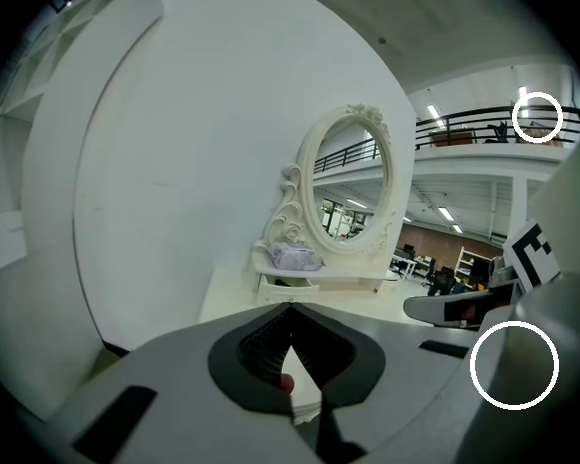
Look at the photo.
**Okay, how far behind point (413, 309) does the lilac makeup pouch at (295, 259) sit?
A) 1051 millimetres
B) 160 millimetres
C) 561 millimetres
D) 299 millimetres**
D) 299 millimetres

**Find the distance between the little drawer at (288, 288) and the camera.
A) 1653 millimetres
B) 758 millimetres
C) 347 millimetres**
C) 347 millimetres

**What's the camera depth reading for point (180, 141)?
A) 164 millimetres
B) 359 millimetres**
B) 359 millimetres

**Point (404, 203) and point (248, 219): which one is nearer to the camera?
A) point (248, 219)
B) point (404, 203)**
A) point (248, 219)

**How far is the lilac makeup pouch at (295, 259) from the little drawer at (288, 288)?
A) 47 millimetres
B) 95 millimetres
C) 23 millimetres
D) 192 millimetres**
B) 95 millimetres

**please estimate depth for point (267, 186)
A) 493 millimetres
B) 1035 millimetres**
A) 493 millimetres

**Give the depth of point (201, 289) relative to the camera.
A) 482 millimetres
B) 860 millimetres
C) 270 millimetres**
A) 482 millimetres

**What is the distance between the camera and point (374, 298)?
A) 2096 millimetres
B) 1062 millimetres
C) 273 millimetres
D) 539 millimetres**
D) 539 millimetres

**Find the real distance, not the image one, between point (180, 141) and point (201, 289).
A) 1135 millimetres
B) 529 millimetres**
B) 529 millimetres

